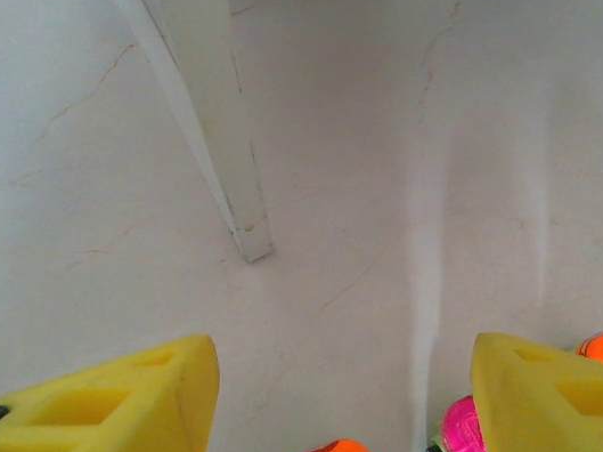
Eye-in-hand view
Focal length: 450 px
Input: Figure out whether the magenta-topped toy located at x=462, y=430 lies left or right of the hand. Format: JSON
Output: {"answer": "right"}
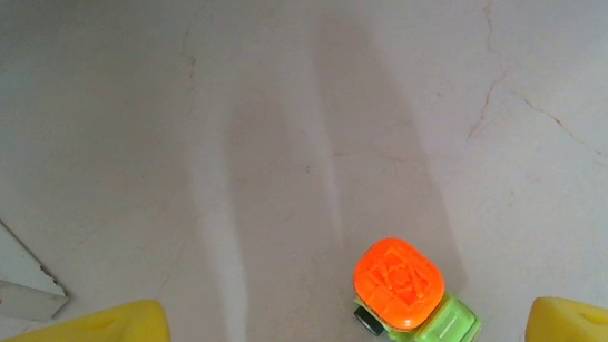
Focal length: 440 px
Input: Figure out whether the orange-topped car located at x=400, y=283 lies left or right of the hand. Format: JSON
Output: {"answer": "right"}
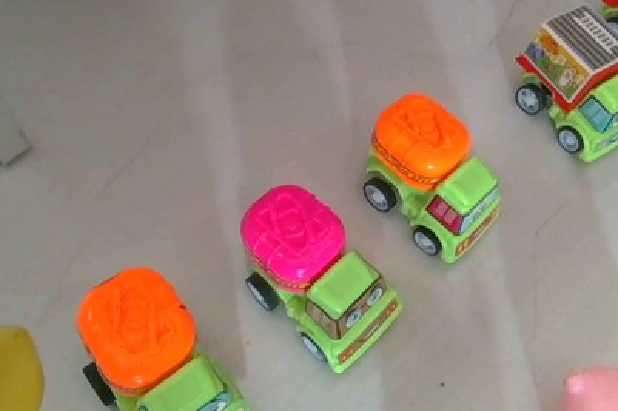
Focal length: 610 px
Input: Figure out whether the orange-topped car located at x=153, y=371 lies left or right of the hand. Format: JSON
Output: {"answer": "left"}
